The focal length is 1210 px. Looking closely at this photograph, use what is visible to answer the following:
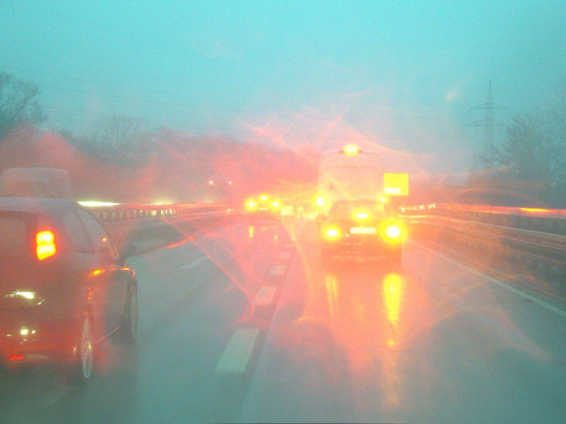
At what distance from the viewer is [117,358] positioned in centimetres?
979

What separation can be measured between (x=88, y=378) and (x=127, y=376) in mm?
1669

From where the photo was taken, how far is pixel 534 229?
977 inches

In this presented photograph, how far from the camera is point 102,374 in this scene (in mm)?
8190

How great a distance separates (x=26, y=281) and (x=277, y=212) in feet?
190

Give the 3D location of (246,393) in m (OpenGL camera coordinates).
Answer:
(-0.27, -1.36, -9.13)

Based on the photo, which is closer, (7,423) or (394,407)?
(7,423)

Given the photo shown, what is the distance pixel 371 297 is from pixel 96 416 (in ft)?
54.0

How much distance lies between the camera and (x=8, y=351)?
301 inches

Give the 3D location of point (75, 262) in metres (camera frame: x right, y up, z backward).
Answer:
(-1.32, -0.32, -7.77)

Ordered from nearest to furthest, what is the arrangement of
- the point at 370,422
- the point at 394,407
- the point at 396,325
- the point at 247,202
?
the point at 370,422
the point at 394,407
the point at 396,325
the point at 247,202

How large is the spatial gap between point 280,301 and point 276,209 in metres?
49.2

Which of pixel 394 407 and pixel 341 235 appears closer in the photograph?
pixel 394 407

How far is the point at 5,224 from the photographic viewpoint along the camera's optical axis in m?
7.94

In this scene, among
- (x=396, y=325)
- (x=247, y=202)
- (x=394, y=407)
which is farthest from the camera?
(x=247, y=202)

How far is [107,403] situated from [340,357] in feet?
10.9

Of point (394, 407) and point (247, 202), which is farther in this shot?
point (247, 202)

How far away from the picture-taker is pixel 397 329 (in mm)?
24030

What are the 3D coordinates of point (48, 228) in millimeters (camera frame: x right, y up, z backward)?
(-1505, -105, -7811)

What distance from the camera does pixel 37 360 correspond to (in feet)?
25.3

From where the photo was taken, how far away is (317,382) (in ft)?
31.8

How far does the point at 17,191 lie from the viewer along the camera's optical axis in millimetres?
7808

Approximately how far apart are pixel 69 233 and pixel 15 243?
44 centimetres
